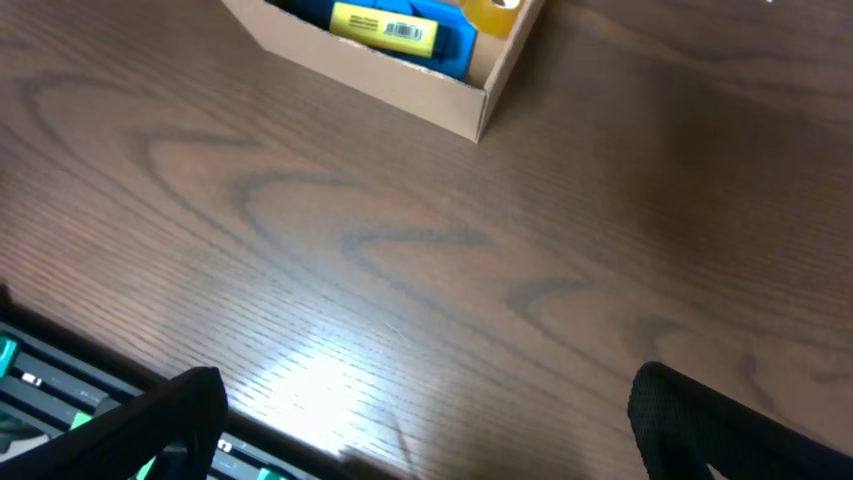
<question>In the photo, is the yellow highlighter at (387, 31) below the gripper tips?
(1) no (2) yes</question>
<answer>1</answer>
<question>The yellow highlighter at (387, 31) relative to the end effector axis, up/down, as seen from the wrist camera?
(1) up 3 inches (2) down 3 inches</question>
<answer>1</answer>
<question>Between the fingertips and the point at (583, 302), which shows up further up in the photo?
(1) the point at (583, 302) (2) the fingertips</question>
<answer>1</answer>
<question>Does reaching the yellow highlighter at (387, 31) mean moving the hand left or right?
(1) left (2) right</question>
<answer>1</answer>
